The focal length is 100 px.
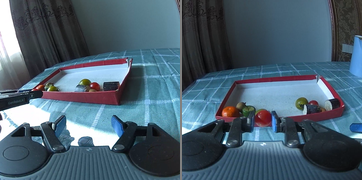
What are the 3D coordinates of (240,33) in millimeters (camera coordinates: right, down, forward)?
(-360, -671, 1055)

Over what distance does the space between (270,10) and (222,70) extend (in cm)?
89.6

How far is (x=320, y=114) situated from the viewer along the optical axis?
202 mm

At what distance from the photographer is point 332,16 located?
692mm

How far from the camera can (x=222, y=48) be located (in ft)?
3.555

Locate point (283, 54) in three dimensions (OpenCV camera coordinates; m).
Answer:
(0.134, -0.402, 1.120)

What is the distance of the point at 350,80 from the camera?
0.386 meters

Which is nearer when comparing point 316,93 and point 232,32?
point 316,93

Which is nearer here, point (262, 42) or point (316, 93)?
point (316, 93)

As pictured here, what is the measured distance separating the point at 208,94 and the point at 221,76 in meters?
0.171

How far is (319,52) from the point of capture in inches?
39.88

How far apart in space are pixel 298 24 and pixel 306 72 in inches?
29.90

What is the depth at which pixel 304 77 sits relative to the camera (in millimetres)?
367

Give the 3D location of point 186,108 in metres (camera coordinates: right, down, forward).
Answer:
(-0.297, 0.069, 0.268)

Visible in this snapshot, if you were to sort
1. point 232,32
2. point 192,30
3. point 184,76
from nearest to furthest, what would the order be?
point 192,30 < point 184,76 < point 232,32

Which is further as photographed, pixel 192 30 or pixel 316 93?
pixel 192 30

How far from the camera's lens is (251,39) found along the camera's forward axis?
1080 mm

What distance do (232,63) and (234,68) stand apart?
0.206 ft

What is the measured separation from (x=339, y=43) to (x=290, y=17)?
0.572 m

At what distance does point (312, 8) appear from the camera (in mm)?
775

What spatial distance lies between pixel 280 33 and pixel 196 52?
0.859 metres

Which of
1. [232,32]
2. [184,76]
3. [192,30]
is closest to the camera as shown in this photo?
[192,30]

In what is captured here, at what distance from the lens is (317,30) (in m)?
0.898
